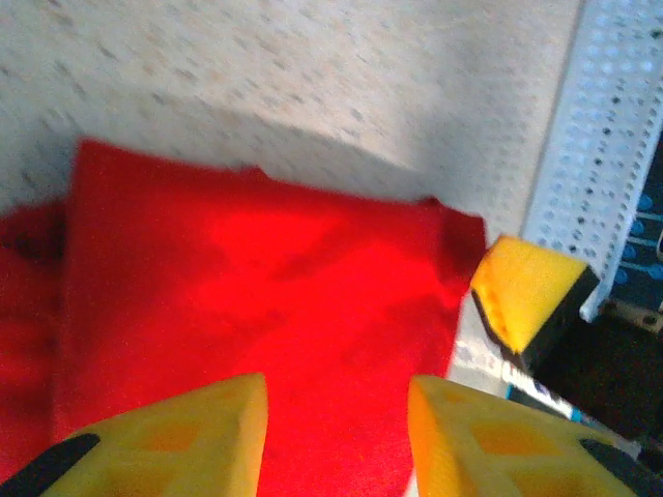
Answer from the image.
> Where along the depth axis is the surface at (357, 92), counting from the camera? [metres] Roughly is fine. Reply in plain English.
0.18 metres from the camera.
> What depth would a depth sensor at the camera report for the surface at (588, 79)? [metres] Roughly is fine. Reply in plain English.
0.40 metres.
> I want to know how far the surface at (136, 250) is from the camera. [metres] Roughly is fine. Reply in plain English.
0.10 metres.
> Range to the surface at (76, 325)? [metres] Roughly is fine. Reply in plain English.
I'd estimate 0.10 metres.
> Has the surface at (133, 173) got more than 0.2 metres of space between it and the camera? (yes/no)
No.
